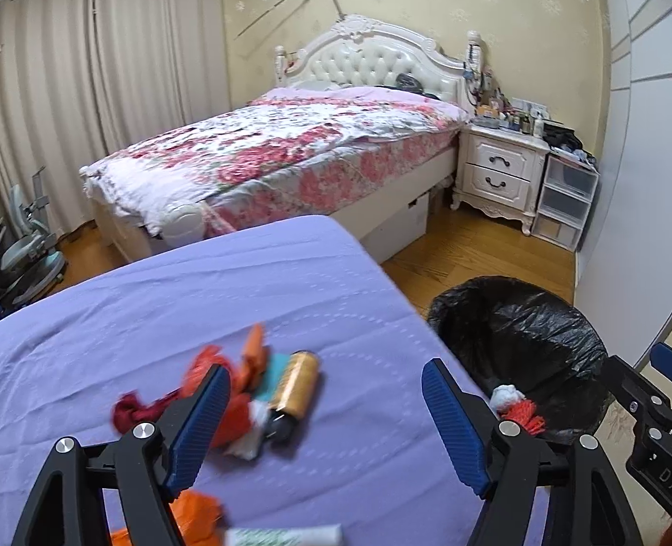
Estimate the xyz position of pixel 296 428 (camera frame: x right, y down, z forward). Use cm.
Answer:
(-2.6, 10.6, 18.9)

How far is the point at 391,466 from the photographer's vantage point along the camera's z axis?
0.536ft

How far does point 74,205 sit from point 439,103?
289.5cm

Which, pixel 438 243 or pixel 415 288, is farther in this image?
pixel 438 243

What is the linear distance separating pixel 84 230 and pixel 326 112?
2335 millimetres

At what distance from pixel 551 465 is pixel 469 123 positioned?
185.6 centimetres

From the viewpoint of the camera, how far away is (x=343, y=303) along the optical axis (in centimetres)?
28.5

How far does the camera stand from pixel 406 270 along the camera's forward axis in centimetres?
135.2

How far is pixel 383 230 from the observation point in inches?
50.42

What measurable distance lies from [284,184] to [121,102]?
95.24 inches

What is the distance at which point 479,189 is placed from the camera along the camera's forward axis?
1.62 metres

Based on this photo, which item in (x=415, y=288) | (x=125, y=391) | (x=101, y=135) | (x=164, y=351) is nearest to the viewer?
(x=125, y=391)

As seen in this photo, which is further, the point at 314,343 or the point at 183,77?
the point at 183,77

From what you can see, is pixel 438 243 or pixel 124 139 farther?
pixel 124 139

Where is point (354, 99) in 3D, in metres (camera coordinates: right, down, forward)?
(0.124, -1.074, 1.678)

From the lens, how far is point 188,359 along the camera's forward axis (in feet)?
0.78

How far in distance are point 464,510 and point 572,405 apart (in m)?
0.29

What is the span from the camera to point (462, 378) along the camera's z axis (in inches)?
8.26

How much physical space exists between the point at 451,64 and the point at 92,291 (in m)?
2.20

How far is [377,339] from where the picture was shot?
24.9cm

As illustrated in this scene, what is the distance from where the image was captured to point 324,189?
2.793ft

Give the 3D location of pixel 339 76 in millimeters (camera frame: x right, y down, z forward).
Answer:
(45, -1594, 2117)

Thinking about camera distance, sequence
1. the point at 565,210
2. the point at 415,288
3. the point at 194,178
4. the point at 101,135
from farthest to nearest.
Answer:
the point at 101,135 > the point at 565,210 > the point at 415,288 > the point at 194,178
